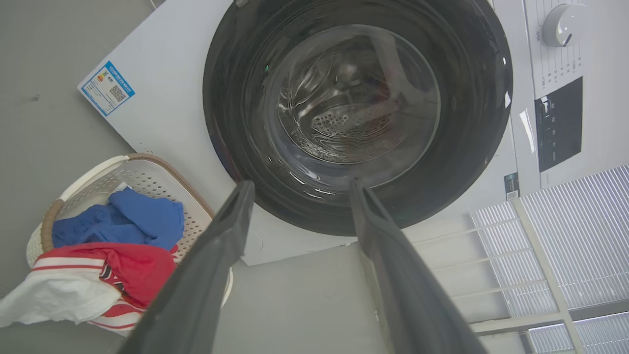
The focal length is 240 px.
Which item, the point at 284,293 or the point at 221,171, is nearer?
the point at 221,171

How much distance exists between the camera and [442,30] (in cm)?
32.2

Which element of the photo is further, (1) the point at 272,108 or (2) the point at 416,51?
(1) the point at 272,108

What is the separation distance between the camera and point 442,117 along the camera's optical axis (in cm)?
39.6

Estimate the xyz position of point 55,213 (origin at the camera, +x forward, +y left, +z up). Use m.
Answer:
(0.285, 0.321, -0.054)

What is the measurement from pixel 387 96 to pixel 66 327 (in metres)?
0.659

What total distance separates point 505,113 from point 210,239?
446mm

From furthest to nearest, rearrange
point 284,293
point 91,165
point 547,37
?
point 284,293 > point 91,165 > point 547,37

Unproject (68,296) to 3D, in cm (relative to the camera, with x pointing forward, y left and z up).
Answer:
(27.0, 29.2, -15.2)

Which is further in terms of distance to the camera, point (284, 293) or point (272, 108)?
point (284, 293)

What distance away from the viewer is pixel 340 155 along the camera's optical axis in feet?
1.732

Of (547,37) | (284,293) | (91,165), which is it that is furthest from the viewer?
(284,293)

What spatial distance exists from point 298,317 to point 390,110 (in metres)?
0.828

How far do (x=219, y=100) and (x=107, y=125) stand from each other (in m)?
0.319

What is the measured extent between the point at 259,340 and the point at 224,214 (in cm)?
79.5

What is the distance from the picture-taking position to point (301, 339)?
865 millimetres

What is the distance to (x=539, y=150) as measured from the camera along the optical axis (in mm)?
433

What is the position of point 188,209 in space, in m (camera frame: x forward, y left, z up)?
(0.509, 0.264, -0.085)

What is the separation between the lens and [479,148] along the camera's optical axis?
0.390 metres

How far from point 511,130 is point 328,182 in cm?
35.2

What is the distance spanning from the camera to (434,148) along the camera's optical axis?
0.425 metres

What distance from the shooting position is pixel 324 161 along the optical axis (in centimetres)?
53.9

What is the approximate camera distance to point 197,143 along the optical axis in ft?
1.632
